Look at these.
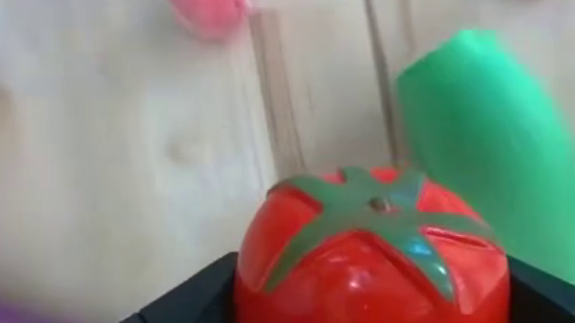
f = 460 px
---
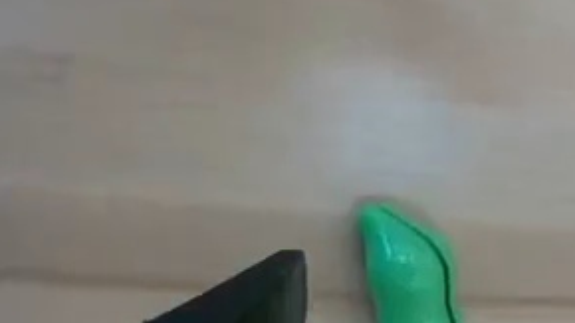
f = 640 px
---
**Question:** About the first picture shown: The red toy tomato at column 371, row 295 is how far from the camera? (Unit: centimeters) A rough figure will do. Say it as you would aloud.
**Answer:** Seven centimetres

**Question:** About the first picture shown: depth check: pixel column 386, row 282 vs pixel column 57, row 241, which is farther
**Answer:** Pixel column 57, row 241

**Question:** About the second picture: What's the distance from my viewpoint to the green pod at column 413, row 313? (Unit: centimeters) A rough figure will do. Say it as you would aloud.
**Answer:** Twenty-two centimetres

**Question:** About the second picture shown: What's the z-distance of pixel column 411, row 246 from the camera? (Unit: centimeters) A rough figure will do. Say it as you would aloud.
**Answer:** Twenty-two centimetres

